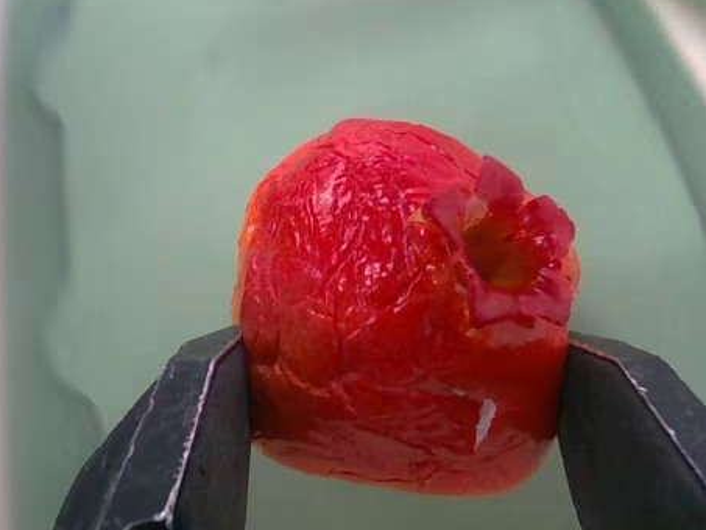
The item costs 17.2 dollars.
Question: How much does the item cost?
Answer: 17.2 dollars

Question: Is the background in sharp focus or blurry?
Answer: Blurry

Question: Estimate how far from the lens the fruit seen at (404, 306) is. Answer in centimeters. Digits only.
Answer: 7.7

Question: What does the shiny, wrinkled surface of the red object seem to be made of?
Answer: It looks like a thin, glossy plastic film or coating.

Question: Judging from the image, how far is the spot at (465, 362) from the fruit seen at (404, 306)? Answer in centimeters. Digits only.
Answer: 1.1

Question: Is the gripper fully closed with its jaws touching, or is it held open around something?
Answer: Its jaws are held apart, closed around the red object between them.

